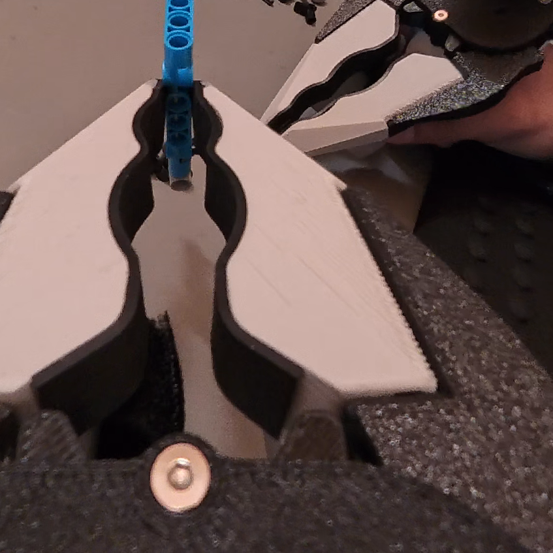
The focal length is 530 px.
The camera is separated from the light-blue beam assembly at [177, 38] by 12 cm.
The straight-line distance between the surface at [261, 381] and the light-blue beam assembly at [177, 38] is 9 cm.
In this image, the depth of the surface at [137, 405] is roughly 19 cm.
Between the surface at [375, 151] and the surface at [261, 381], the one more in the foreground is the surface at [261, 381].
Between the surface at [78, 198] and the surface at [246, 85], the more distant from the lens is the surface at [246, 85].
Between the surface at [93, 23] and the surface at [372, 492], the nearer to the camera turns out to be the surface at [372, 492].
